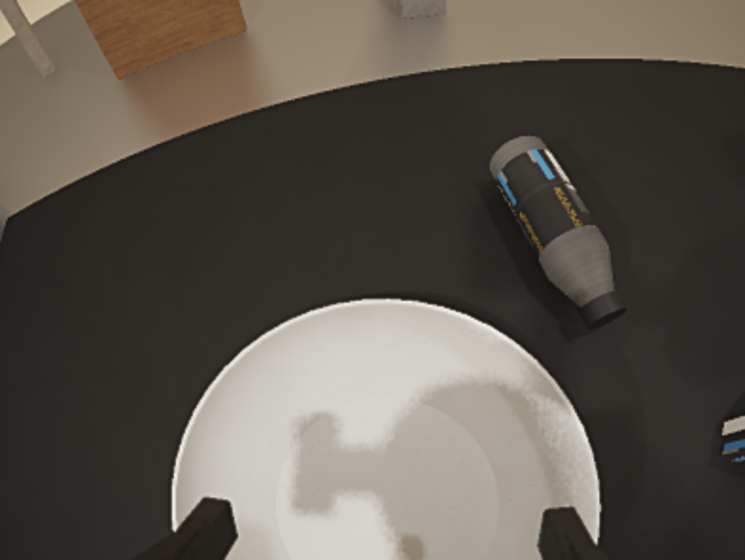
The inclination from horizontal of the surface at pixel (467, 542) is 0°.
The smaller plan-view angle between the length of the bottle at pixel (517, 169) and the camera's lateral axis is 74°.
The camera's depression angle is 62°.
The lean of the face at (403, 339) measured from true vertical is 34°.
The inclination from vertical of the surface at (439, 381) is 52°.
